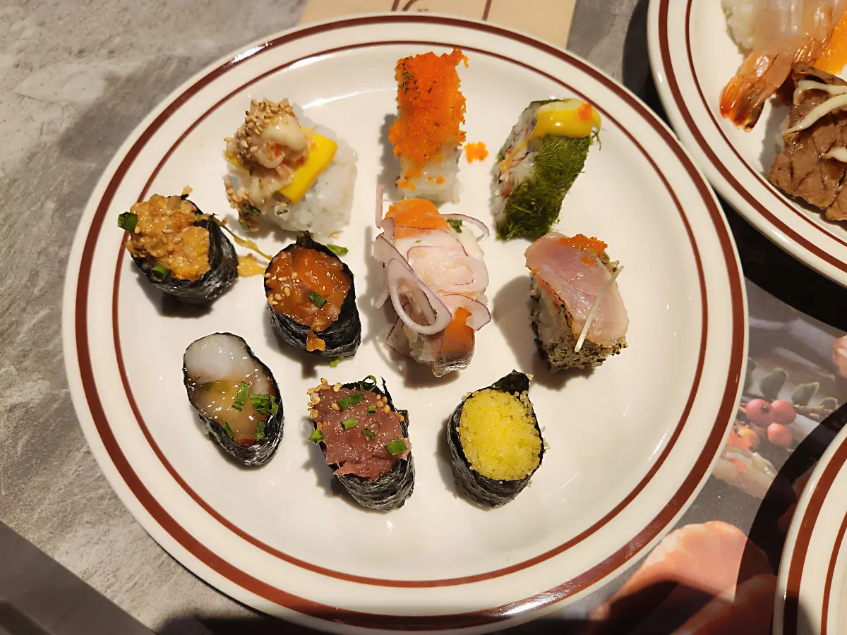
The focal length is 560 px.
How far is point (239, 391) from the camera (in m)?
0.195
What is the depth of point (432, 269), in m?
0.207
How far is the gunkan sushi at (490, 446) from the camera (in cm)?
20.6
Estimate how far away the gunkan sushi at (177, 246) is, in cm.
22.7
